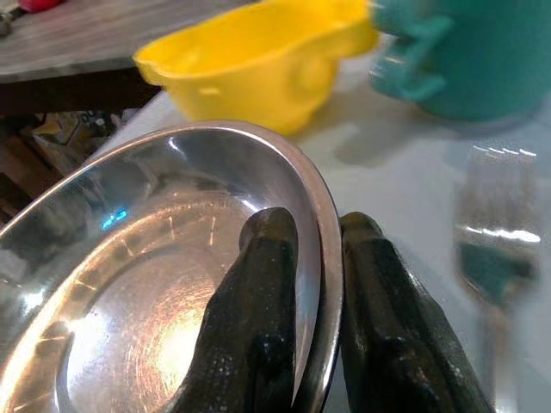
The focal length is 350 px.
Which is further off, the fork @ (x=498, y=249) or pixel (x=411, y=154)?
Pixel (x=411, y=154).
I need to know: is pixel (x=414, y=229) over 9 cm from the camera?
Yes.
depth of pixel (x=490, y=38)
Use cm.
Approx. 13.5 cm.
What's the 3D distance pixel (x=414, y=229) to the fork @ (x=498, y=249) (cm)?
Approx. 3.0 cm.
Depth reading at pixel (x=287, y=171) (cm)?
Approx. 11.9 cm.
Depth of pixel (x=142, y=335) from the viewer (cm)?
Approx. 13.3 cm.
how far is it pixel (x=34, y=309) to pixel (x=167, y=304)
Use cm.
Approx. 7.2 cm.
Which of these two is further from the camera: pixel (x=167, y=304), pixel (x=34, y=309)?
Pixel (x=34, y=309).
